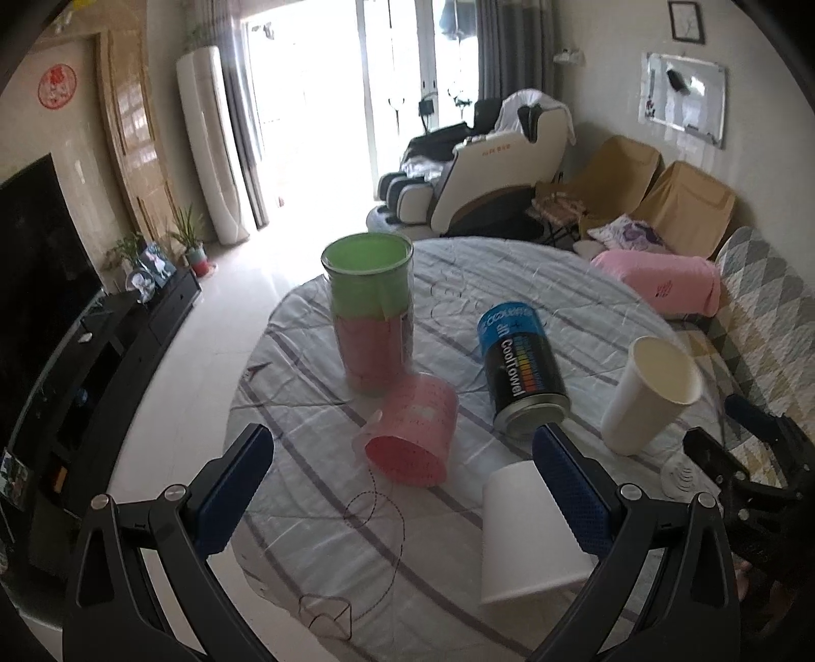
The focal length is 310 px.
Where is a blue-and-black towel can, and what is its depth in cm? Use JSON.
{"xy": [524, 380], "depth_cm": 21.6}
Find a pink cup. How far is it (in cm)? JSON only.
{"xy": [408, 446], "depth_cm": 18.6}
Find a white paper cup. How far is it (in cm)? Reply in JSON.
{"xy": [660, 382], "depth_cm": 18.5}
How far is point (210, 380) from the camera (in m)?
1.232
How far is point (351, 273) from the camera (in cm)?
20.0
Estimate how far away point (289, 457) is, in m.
0.236
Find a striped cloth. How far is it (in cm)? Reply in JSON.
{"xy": [375, 564], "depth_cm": 17.2}
